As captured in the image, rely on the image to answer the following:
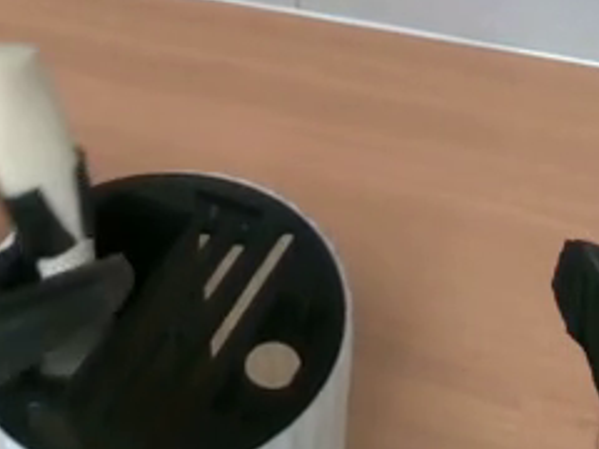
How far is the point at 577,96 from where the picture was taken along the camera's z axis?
2.280 feet

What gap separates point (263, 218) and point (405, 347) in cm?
22.9

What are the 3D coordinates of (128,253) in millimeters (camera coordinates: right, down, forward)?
(-75, 13, 349)

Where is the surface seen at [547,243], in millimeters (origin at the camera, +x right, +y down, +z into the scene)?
(171, 14, 596)

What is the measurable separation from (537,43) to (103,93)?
372 millimetres

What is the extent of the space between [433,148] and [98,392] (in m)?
0.45

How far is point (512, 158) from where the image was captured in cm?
67.1

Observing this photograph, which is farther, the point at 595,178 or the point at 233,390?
the point at 595,178

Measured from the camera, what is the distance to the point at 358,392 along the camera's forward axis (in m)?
0.51

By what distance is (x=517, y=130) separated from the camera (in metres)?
0.69

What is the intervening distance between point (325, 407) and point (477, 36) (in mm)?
489

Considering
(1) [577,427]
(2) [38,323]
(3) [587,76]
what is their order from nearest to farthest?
1. (2) [38,323]
2. (1) [577,427]
3. (3) [587,76]

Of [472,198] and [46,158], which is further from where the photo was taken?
[472,198]

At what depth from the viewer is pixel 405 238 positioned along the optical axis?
610 mm

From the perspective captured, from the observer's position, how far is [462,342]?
1.776ft

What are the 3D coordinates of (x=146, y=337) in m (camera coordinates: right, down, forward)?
(-0.060, 0.044, 0.308)

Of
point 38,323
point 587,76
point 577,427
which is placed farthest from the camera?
point 587,76

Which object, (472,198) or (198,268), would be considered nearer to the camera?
(198,268)

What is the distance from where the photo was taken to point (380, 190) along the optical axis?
645 millimetres

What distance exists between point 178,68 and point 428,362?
1.215ft

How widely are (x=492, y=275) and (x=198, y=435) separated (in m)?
0.34

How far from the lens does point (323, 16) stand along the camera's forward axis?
76.7 cm

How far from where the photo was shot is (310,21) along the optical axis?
2.507 feet
